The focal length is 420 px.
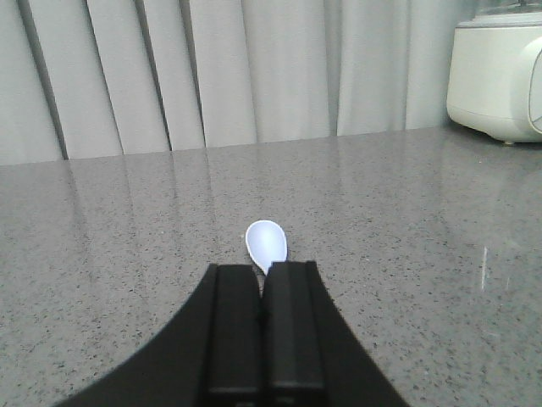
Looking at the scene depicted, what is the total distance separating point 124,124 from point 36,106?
5.63 inches

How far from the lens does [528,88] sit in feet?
1.817

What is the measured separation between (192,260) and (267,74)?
43.7 centimetres

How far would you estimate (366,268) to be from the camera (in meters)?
0.356

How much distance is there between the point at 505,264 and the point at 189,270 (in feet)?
0.870

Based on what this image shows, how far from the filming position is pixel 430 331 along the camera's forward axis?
0.282 m

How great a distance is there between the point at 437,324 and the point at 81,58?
0.631 m

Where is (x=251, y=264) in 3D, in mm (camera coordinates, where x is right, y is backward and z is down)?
(-10, -375, 68)

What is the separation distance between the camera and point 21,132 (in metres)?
0.709

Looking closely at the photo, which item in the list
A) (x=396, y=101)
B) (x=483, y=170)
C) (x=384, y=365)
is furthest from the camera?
(x=396, y=101)

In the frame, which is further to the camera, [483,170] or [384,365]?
[483,170]

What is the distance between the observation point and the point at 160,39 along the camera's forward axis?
2.185 feet

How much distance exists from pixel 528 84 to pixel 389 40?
238 mm

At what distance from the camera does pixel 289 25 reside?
0.688 metres

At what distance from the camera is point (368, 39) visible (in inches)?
27.52

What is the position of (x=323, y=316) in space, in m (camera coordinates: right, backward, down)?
(0.013, -0.087, 0.026)

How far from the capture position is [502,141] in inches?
25.07

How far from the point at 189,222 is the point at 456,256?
268 mm

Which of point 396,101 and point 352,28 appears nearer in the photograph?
point 352,28

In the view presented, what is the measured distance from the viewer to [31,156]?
2.381ft

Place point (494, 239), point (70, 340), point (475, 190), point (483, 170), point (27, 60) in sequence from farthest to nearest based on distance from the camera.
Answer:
point (27, 60)
point (483, 170)
point (475, 190)
point (494, 239)
point (70, 340)

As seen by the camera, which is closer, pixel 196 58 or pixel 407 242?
pixel 407 242

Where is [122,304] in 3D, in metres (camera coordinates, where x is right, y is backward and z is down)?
(-0.111, -0.335, 0.092)
